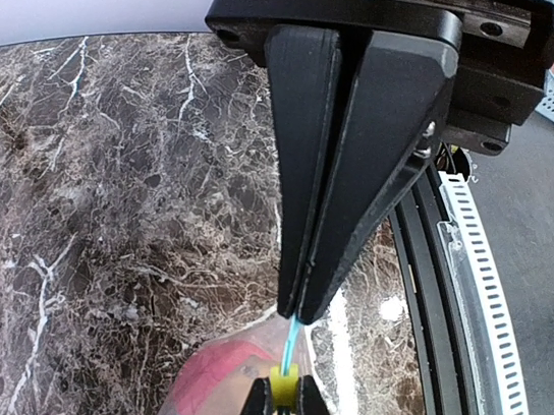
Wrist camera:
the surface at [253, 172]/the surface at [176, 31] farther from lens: the surface at [176, 31]
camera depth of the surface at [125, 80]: 41 centimetres
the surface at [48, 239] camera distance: 28 centimetres
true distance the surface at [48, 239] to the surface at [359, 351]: 30 centimetres
